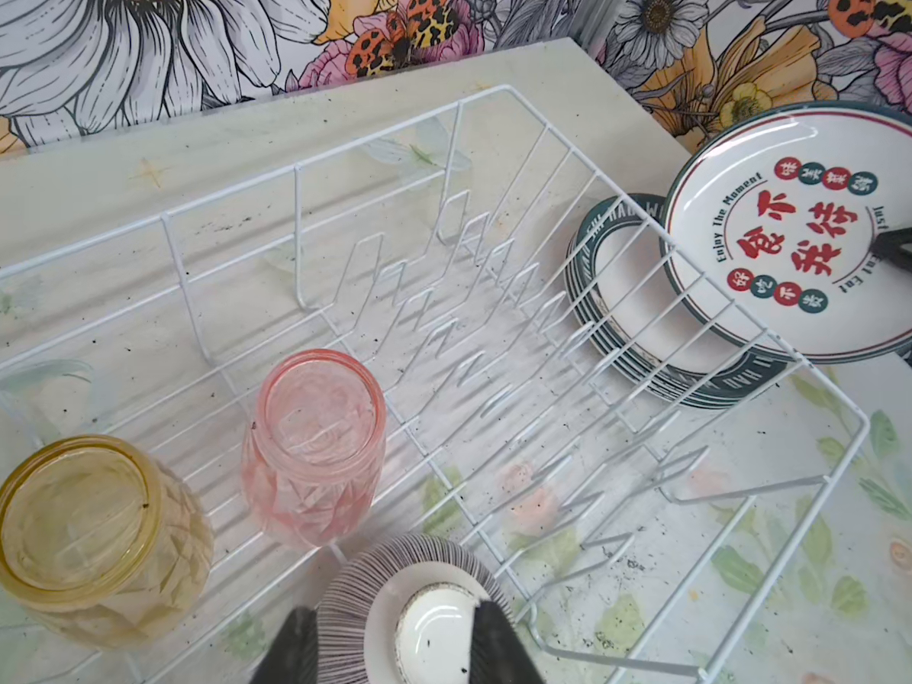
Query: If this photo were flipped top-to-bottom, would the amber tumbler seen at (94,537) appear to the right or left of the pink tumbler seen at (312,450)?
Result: left
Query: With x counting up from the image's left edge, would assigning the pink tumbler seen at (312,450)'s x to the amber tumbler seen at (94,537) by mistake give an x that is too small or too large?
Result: too large
